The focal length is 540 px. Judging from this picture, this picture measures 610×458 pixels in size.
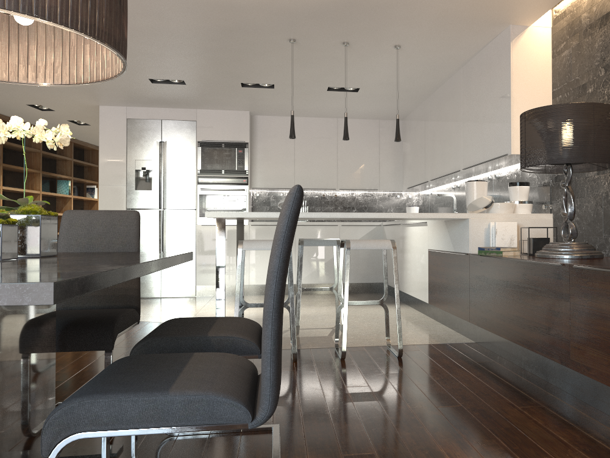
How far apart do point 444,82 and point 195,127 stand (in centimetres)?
340

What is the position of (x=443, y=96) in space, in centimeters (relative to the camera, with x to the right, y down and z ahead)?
(154, -147, 579)

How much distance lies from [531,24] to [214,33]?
2572mm

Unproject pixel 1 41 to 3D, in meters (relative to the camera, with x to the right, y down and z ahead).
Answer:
(-0.90, -0.56, 1.72)

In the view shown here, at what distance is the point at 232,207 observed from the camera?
737 cm

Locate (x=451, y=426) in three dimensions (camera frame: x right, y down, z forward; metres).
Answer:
(0.64, 0.86, 2.29)

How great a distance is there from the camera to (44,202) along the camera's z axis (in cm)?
205

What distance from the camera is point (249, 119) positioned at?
739 cm

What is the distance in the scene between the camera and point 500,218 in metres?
4.07

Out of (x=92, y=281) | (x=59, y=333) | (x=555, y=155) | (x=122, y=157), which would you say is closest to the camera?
(x=92, y=281)

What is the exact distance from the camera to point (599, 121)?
3.00 meters

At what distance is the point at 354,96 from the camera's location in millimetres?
6431

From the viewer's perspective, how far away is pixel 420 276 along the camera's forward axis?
17.9 feet

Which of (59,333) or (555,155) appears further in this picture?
(555,155)

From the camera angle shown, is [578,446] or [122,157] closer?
[578,446]

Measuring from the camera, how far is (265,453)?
2098 mm

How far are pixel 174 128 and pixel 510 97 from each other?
4.66m

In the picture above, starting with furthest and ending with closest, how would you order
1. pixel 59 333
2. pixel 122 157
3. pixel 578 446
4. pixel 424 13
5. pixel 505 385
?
pixel 122 157
pixel 424 13
pixel 505 385
pixel 59 333
pixel 578 446

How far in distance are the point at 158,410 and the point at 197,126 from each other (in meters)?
6.45

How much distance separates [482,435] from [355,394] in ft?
2.58

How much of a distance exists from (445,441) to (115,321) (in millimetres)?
1462

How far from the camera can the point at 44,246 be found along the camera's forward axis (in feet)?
6.66
